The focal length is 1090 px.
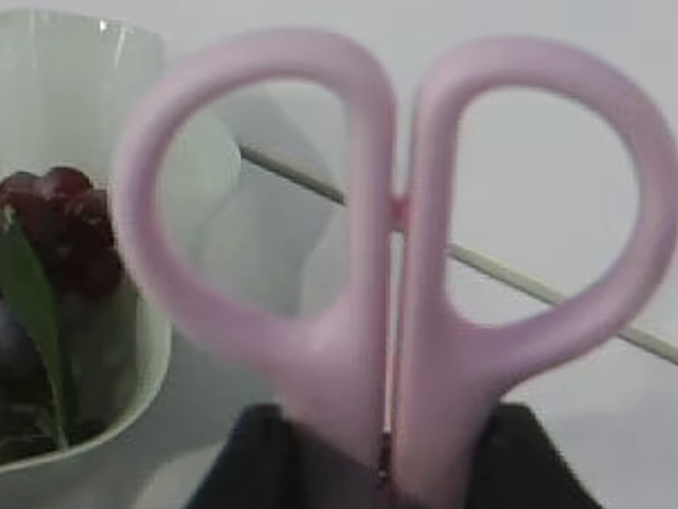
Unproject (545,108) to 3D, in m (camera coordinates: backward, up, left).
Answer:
(-0.343, 0.046, -0.066)

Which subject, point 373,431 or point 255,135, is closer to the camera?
point 373,431

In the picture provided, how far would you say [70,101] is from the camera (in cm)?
36.4

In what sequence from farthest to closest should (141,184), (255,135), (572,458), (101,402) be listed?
(255,135) → (101,402) → (572,458) → (141,184)

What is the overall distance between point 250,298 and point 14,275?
86 millimetres

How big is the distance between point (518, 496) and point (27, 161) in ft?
1.02

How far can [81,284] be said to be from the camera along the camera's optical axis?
32.1 cm

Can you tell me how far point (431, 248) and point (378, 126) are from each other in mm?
13

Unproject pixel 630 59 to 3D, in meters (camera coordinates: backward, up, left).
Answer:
(-0.347, 0.063, -0.094)

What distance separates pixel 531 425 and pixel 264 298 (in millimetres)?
224

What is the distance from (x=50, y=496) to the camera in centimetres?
29.4

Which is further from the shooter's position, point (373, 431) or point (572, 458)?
point (572, 458)

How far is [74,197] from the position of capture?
1.092 ft

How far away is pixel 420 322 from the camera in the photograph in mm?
102

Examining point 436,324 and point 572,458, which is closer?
point 436,324

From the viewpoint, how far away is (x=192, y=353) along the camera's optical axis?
325 millimetres

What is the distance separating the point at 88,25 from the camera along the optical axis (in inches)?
13.99

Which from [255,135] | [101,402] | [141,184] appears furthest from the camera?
[255,135]

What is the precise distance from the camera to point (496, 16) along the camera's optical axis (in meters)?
0.38

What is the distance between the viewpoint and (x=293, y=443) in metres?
0.11

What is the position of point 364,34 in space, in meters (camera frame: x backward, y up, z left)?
(-0.398, 0.081, -0.009)

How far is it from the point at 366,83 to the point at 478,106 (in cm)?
26.6
